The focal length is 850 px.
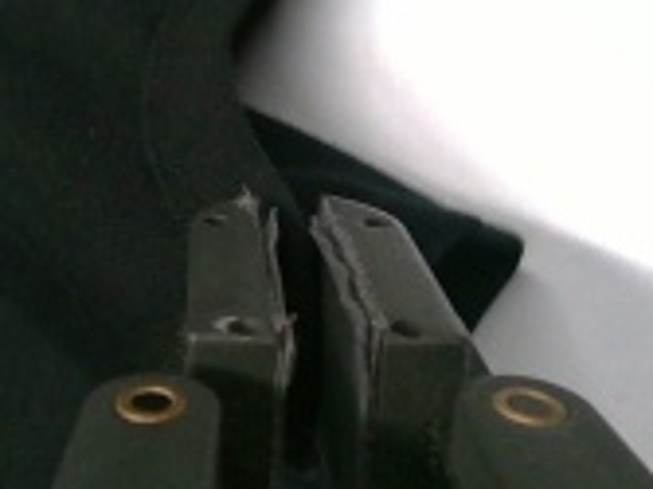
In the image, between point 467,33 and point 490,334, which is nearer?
point 490,334

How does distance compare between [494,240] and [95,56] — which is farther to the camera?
[95,56]

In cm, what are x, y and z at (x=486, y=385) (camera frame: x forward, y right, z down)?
(7.7, 1.3, 1.2)

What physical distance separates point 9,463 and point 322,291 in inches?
4.26

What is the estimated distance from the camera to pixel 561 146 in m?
0.165

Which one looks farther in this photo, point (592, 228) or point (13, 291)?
point (13, 291)

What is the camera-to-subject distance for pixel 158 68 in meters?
0.199

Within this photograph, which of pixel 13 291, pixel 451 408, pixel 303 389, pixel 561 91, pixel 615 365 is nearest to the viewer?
pixel 451 408

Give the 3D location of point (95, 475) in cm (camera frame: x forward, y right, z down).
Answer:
(6.2, -1.7, 1.7)

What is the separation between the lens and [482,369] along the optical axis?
0.081 meters

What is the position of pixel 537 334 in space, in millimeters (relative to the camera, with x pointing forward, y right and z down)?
(152, 35, 15)

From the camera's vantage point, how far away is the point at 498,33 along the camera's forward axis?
0.585ft

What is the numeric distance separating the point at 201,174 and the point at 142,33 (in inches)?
2.11

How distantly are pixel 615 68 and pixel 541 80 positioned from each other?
13mm

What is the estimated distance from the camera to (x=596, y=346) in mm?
149

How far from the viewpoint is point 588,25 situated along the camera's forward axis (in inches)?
6.79

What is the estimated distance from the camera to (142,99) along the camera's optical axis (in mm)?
193

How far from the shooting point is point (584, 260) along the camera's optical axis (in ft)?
0.508

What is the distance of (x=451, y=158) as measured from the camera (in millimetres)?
171

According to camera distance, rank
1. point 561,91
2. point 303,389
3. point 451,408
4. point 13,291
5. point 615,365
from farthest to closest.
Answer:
1. point 13,291
2. point 561,91
3. point 615,365
4. point 303,389
5. point 451,408

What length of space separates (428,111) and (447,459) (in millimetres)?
116

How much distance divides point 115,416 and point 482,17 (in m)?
0.137

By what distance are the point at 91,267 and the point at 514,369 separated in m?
0.087
